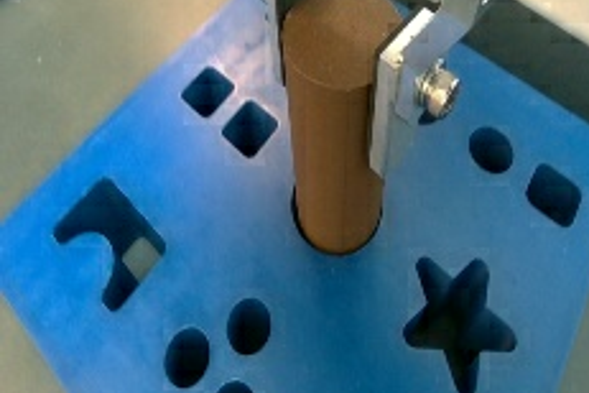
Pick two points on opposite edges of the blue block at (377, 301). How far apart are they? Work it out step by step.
Physical size ≈ 24.5 cm
Edge pixels: (37, 191), (563, 361)
Size in pixels = sqrt((563 - 37)^2 + (361 - 191)^2) = 553 px
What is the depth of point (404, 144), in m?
0.13
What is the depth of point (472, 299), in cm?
18.6
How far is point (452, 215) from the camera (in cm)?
18.6
